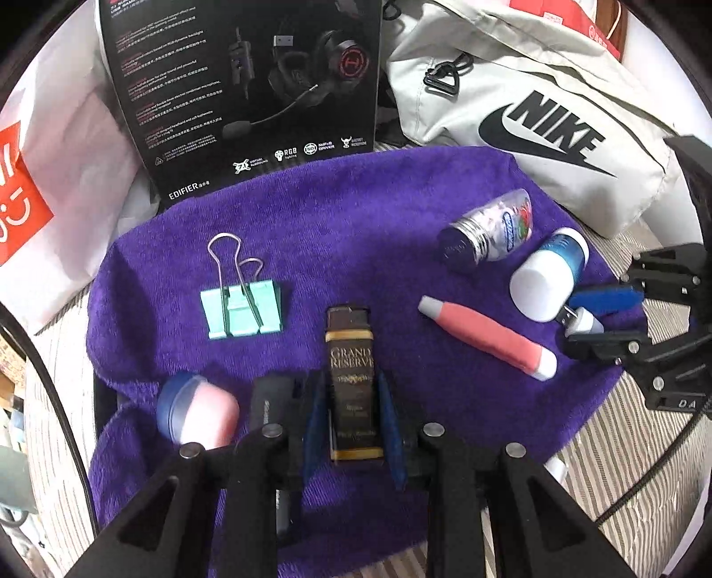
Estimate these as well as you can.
> If the green binder clip and the lighter were accidentally swapped, on which side of the lighter would the green binder clip then be, right or left?
right
> To push the pink-and-blue capsule at (x=197, y=415) aside, should the gripper travel along the right or left part of the frame?
left
> If x were measured leftward from the right edge, which of the green binder clip and the image centre would have the higher x, the centre or the object?
the object
> Is a leftward move in the image the correct choice for getting from the lighter to the pink-and-blue capsule at (x=197, y=415)?
yes
